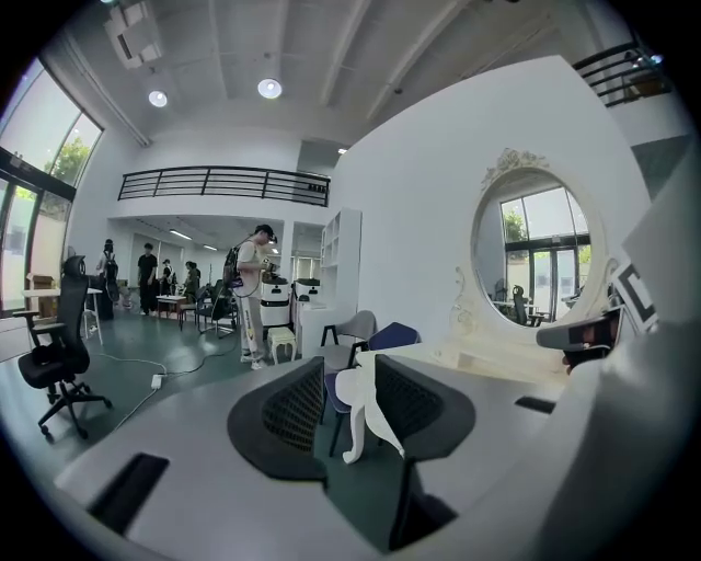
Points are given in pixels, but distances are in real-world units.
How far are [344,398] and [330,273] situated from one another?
4.988ft

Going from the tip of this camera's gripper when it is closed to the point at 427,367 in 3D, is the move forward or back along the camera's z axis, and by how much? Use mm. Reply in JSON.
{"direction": "back", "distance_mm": 26}

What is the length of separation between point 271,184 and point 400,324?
12.831 feet

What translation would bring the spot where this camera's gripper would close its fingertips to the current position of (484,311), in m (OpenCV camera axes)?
(0.522, 0.077, 0.419)

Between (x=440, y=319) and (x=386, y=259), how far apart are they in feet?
2.211

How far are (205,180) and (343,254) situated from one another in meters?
3.876

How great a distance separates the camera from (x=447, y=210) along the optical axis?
0.765m

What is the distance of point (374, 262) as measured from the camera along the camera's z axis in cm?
150.6

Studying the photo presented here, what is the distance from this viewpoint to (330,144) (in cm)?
379.8

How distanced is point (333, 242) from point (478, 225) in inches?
60.70

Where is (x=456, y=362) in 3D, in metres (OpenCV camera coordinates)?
(0.414, 0.322, 0.529)

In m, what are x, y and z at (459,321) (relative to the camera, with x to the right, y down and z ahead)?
(0.487, 0.189, 0.632)

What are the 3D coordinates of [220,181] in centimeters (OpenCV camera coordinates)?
(-286.4, -219.0, 287.3)

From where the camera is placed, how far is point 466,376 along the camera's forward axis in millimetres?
69

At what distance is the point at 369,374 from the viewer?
24.21 inches

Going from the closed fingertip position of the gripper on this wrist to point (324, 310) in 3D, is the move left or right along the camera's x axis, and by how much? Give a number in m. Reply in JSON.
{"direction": "left", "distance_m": 0.240}

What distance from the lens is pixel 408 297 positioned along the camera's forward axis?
104.8 centimetres

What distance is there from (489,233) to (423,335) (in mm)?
634

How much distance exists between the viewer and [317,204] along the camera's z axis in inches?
142.70

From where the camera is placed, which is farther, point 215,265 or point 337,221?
point 215,265

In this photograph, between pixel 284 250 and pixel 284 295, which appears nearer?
pixel 284 295

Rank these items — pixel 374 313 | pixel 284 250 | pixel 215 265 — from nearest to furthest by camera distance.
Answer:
pixel 374 313 < pixel 284 250 < pixel 215 265

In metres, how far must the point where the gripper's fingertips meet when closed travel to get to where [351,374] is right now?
1.093

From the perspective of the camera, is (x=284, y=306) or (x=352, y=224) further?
(x=284, y=306)

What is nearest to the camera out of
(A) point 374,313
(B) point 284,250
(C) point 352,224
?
(A) point 374,313

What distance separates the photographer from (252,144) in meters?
3.094

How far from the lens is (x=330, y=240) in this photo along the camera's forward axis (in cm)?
208.1
